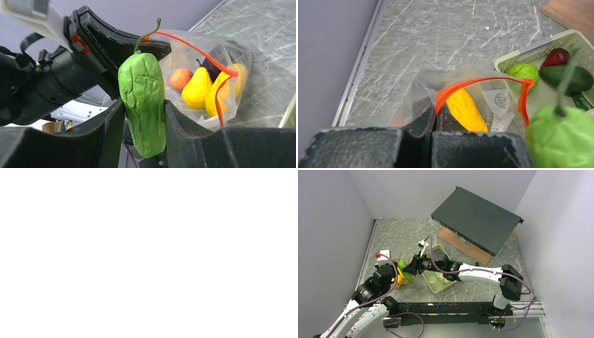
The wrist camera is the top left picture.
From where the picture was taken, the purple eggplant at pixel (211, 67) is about 309 millimeters away.
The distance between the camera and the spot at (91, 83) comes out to 180 millimeters.
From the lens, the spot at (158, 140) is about 142 millimeters away.
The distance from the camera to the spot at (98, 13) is 455 millimeters.
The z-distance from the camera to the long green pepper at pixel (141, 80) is 124 millimeters.
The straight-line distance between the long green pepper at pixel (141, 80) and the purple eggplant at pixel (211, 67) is 229 millimeters.
